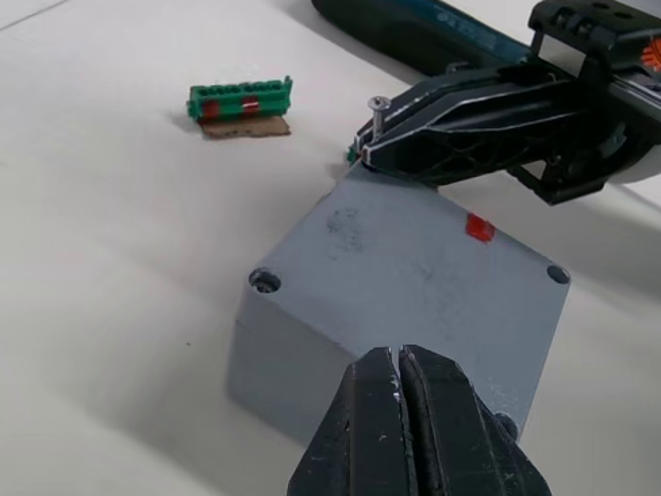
(1) Need the green connector at (253, 99)'s length. Report lengths in cm.
Solution: 4.8
